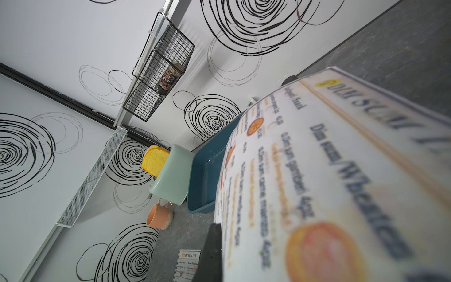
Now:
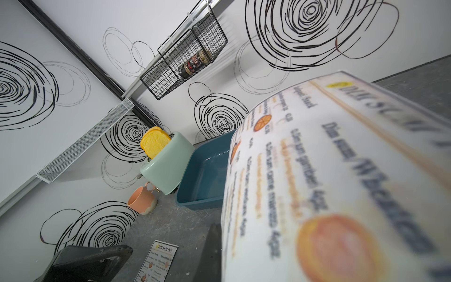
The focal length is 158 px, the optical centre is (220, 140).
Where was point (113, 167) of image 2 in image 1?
[124, 194]
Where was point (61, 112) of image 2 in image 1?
[62, 159]
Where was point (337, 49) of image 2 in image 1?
[301, 20]
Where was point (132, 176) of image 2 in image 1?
[144, 197]
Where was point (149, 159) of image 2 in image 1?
[154, 178]
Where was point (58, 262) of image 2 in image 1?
moved
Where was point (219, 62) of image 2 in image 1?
[193, 66]
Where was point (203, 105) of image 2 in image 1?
[191, 110]
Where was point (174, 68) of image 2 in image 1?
[153, 86]
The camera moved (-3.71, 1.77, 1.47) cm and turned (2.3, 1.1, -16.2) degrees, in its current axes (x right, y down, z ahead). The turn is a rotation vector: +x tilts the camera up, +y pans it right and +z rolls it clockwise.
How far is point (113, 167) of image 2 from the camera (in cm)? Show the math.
Match in image 1: (124, 194)
Lens distortion: small
With the camera's turn undone = (124, 194) rotated by (-2.3, -1.1, 16.2) degrees = (106, 172)
Disparity in x = 106 - 113 = -7 px, too small to triangulate
Depth ≈ 79.0 cm
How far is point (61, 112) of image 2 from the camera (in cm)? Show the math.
Match in image 1: (62, 159)
Lens distortion: small
With the camera's turn undone = (62, 159) rotated by (-2.3, -1.1, 16.2) degrees = (56, 120)
Disparity in y = 120 - 112 = 8 px, too small to triangulate
Depth ≈ 68.7 cm
